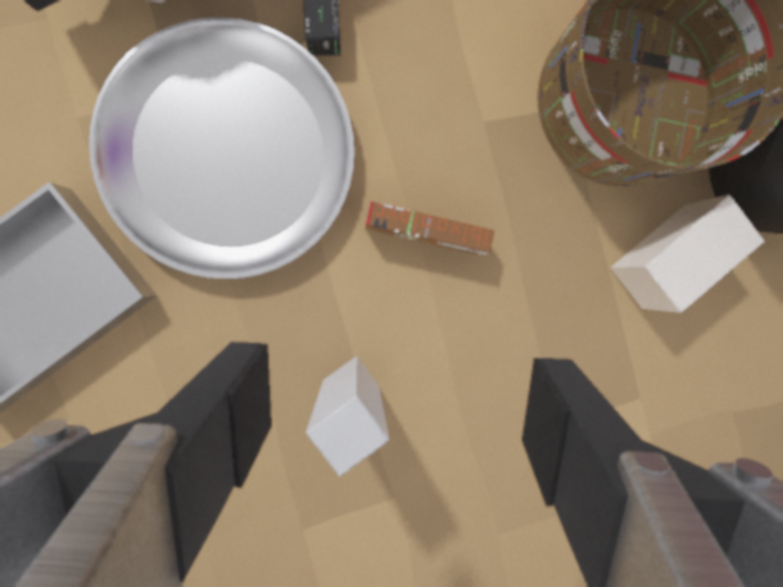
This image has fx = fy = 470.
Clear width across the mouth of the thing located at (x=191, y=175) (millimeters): 139
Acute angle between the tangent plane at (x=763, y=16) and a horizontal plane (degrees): 88
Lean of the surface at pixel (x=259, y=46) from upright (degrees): 61
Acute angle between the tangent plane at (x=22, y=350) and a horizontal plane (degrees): 0
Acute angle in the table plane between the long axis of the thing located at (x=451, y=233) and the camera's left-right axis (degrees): 12
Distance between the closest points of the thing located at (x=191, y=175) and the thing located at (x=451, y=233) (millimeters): 14
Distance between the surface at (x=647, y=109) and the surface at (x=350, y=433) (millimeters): 260
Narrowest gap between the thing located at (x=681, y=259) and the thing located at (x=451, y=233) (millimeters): 82
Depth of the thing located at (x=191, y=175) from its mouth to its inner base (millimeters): 11
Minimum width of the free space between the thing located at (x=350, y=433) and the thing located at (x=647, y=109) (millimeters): 170
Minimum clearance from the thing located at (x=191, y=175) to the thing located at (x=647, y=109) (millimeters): 113
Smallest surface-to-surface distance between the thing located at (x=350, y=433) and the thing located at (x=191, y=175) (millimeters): 67
